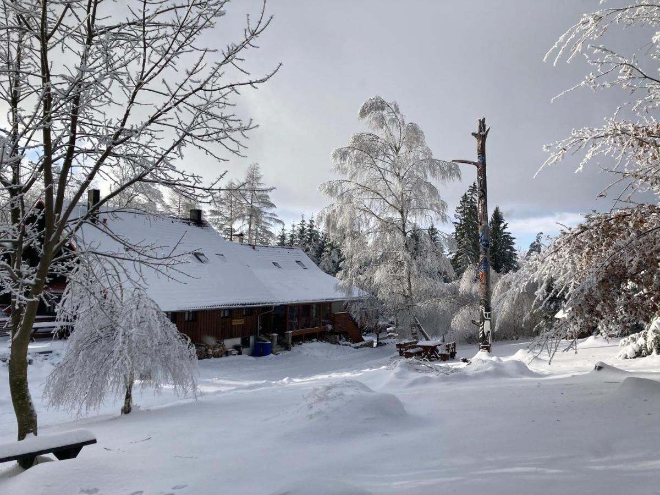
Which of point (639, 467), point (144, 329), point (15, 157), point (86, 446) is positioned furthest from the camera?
point (144, 329)

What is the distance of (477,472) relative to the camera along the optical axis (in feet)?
12.1

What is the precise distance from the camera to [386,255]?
17.7 metres

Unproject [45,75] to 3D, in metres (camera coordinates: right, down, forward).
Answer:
(-2.60, -1.57, 3.82)

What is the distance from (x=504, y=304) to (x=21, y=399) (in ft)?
22.1

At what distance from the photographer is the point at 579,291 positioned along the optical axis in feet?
17.3

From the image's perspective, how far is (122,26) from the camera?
424 cm

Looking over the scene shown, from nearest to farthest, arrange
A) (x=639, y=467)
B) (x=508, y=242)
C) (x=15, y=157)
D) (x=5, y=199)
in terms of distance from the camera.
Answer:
(x=15, y=157)
(x=639, y=467)
(x=5, y=199)
(x=508, y=242)

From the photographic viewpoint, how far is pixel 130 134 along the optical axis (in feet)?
13.3

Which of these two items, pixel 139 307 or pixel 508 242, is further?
pixel 508 242

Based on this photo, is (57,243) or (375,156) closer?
(57,243)

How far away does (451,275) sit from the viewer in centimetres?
1738

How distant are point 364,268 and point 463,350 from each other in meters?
5.50

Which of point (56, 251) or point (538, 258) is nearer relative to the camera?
point (56, 251)

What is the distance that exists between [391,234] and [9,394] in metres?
13.6

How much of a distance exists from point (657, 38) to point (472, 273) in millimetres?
14363

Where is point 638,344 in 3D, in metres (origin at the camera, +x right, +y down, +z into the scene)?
(7.36, 2.30, 9.99)

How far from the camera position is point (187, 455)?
499 centimetres

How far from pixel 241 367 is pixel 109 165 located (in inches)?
558

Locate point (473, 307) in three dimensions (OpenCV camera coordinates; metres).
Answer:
(5.90, 2.47, 17.19)

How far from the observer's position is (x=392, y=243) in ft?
57.2

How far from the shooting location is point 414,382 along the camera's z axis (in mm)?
8547

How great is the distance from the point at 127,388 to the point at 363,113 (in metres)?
13.8
